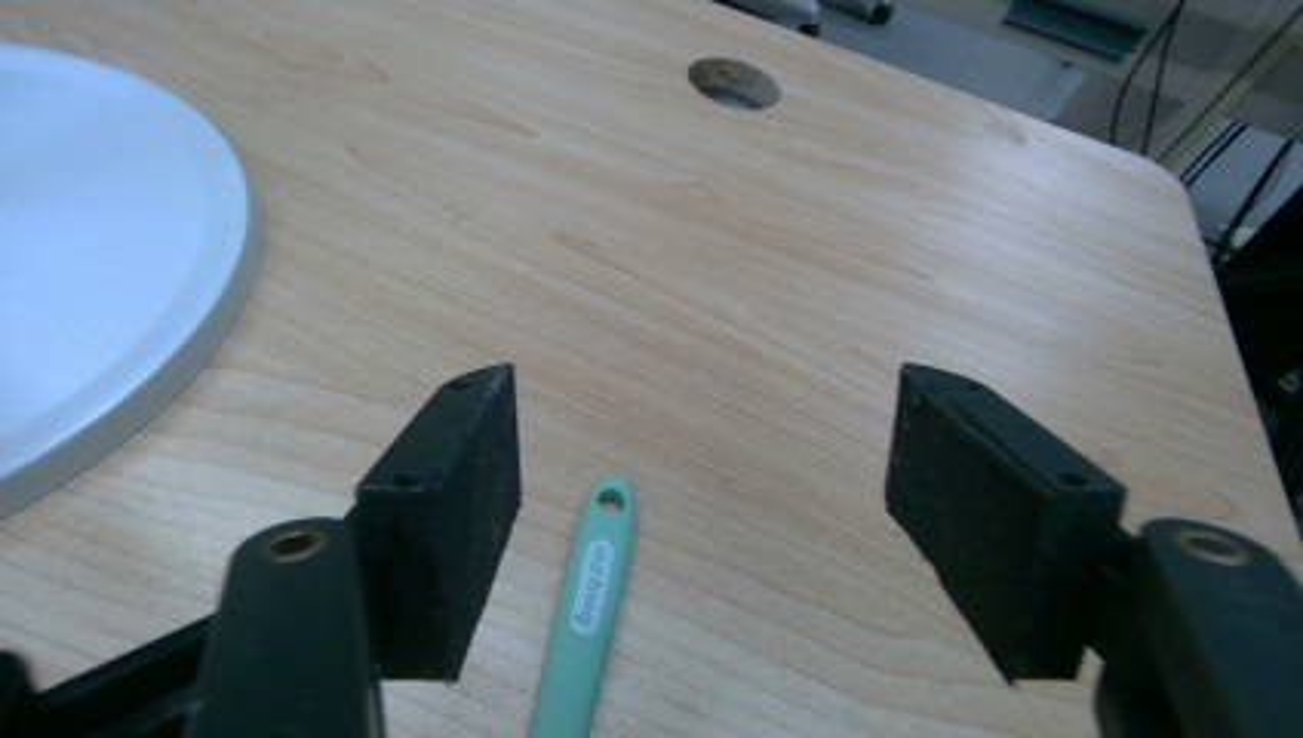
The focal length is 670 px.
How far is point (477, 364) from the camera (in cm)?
20.8
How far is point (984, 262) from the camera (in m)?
0.29
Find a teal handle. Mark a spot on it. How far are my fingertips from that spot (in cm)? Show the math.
Where the fingertips would meet: pixel (703, 407), depth ≈ 11.2 cm
Teal handle: pixel (585, 616), depth ≈ 15.9 cm
Forward = object depth - fingertip depth = 15.9 - 11.2 = 4.7 cm
Right of the fingertips ≈ -2.4 cm
Down from the fingertips ≈ 5.3 cm
Total distance = √(forward² + right² + down²) = √(4.7² + (-2.4)² + 5.3²) = 7.5 cm
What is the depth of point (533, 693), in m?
0.15
